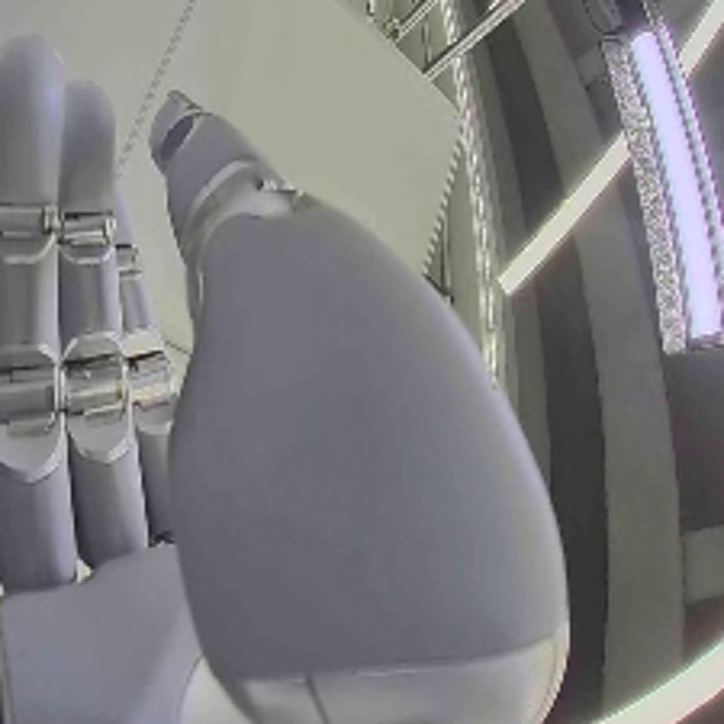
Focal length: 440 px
1. Does the camera see pixel (x=452, y=278) at a greater distance than pixel (x=381, y=85)?
Yes
2. Which of the two, pixel (x=577, y=600) or pixel (x=310, y=172), is further from the camera?
Pixel (x=577, y=600)
3. the depth at pixel (x=555, y=85)?
2.33 m
4. Need depth of pixel (x=522, y=194) from the camera.
2.41 m
5. Tell me the distance from the viewpoint to pixel (x=567, y=448).
2.06 m
